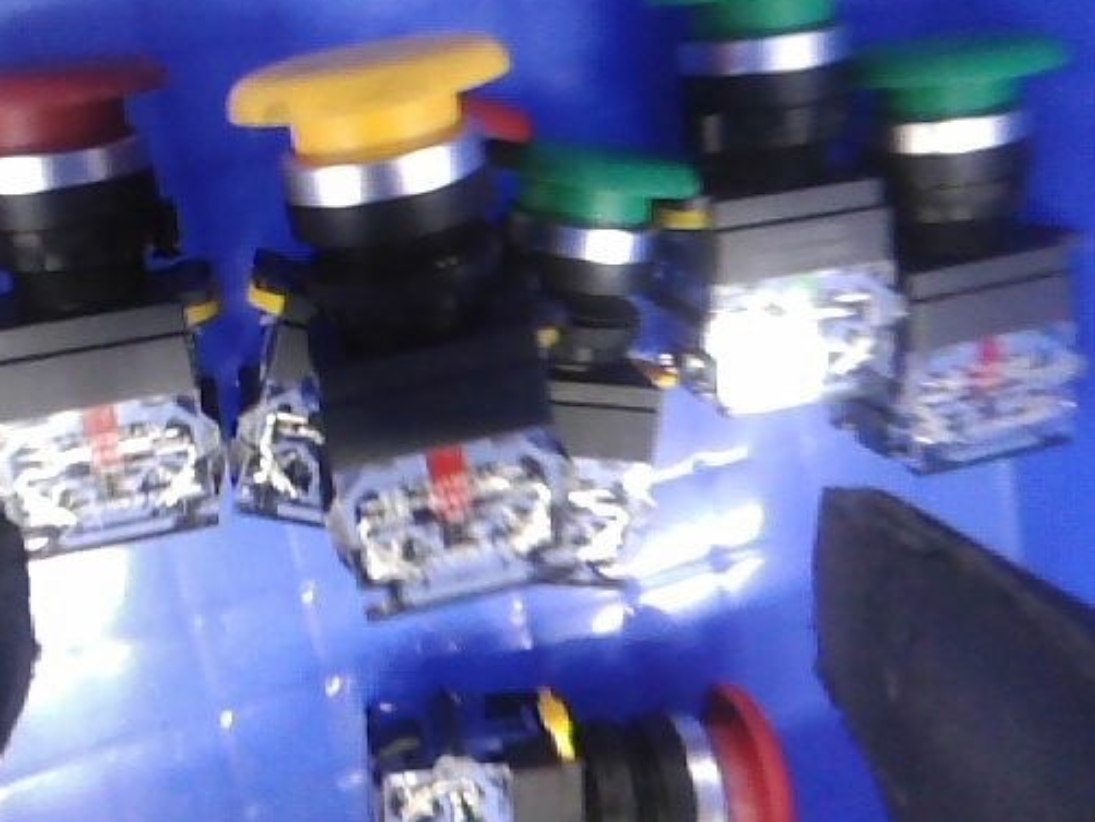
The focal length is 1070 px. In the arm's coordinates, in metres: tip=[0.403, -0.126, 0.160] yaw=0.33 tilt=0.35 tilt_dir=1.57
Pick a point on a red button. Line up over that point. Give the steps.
Red button: at (599, 801)
Where the gripper would land: (370, 542)
Error right in the image ≈ 0.050 m
Error up in the image ≈ -0.058 m
Image right, in the arm's axes = (cos(yaw), sin(yaw)) = (cos(0.33), sin(0.33)) = (0.946, 0.324)
Image up, in the arm's axes = (-sin(yaw), cos(yaw)) = (-0.324, 0.946)
Move = error right × image right + error up × image up = 0.050 × (0.946, 0.324) + (-0.058) × (-0.324, 0.946) = (0.066, -0.039) m
New position = tip + move = (0.403, -0.126) + (0.066, -0.039) = (0.469, -0.165) m
Length of the move = √(0.066² + (-0.039)²) = 0.077 m
Lined up before the move (within 0.02 m)? 0.077 ≥ 0.02, so no
